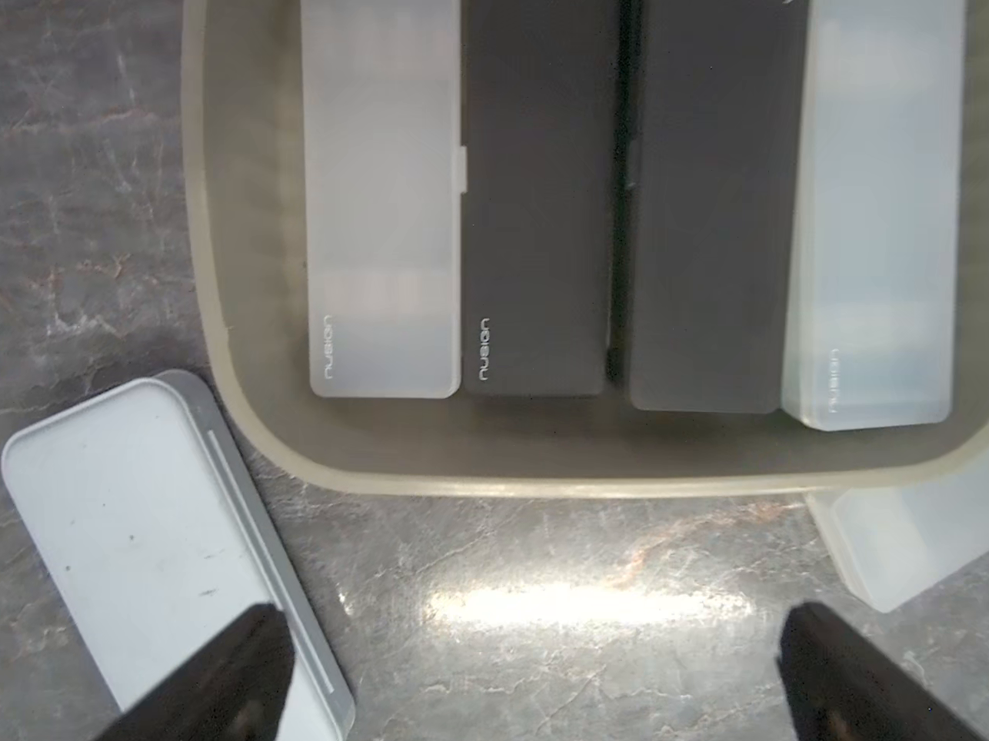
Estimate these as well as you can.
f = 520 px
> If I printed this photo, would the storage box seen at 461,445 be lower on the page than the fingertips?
No.
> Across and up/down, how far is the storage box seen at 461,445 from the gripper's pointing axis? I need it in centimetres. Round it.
It's 3 centimetres to the left and 6 centimetres down in the gripper's frame.
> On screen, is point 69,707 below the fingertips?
Yes.
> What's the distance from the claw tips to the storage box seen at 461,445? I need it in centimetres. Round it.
I estimate 14 centimetres.
